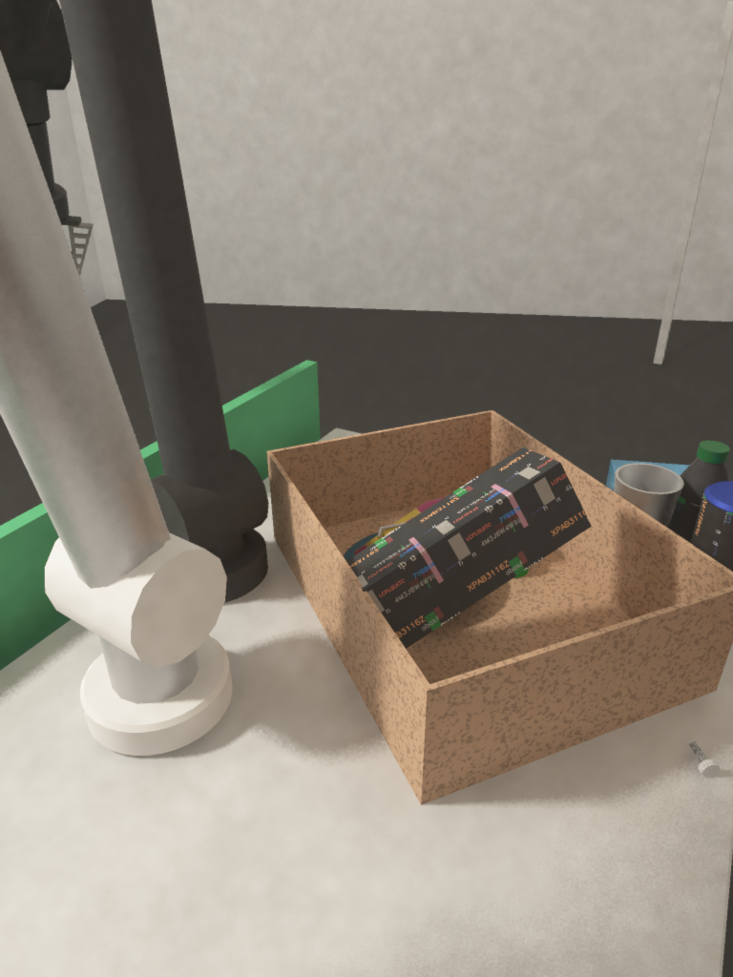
At what distance from the camera does the box at <470, 543> appear, in cm? Answer in JSON.
Answer:
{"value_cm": 57.9}
Please identify which of the spot at <272, 535> and the bolt at <705, 763> is nearest the camera. Answer in JSON.
Answer:
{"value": "bolt at <705, 763>"}
distance from camera to the spot at <243, 527>, in cm? Answer in JSON.
Answer:
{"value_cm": 74.0}
Is the spot at <685, 452> more than 100 centimeters from where the picture was taken? Answer in JSON.
Answer:
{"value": true}
Can you estimate how far the box at <470, 543> is from the bolt at <705, 763>, in cm? Answer in JSON.
Answer:
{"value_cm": 25.1}
